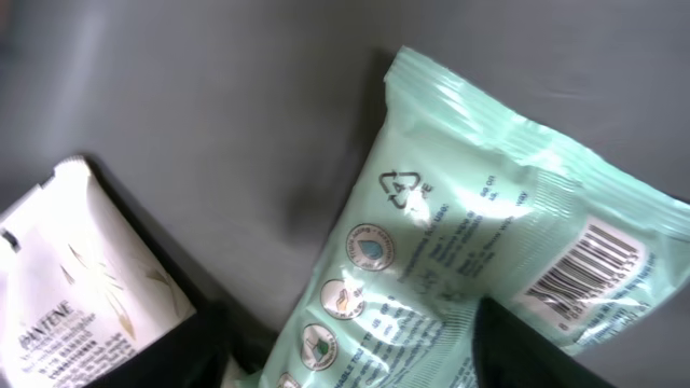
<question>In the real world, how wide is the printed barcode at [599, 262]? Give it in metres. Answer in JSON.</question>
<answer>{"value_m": 0.016}</answer>
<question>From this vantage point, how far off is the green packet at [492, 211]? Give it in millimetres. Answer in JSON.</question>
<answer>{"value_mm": 94}</answer>
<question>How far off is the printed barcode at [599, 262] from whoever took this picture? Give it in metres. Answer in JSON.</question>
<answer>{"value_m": 0.092}</answer>
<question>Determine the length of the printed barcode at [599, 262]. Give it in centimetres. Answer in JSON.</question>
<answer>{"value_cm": 3.1}</answer>
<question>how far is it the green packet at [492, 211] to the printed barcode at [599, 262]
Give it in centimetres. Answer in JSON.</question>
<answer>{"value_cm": 3.1}</answer>
